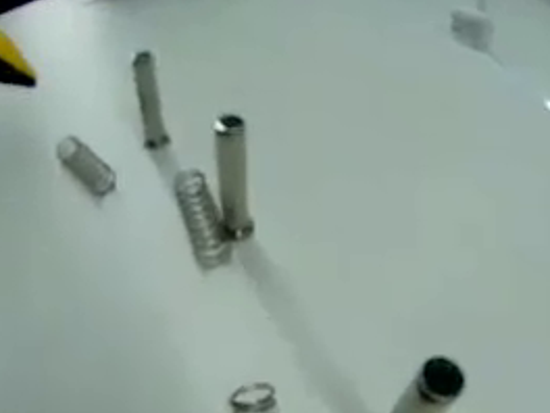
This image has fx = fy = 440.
Question: Which is farther away in this picture, the surface at (67,253) or the surface at (313,395)?
Answer: Probably the surface at (67,253).

Question: The surface at (455,393) — depth in mm?
Answer: The depth is 86 millimetres.

Question: Estimate how far from the lens the surface at (228,313) is. I need it in mm.
Answer: Looks like 166 millimetres.

Question: Measure how far the surface at (228,313) and the surface at (455,393) are from each other. I need it in mm.
Answer: About 100 millimetres apart.

Question: Need to know if the surface at (484,238) is further from the camera than the surface at (476,297). (yes/no)
Answer: yes

Question: Looking at this photo, what's the depth of the surface at (121,88) in mm?
Answer: Estimated at 310 millimetres.

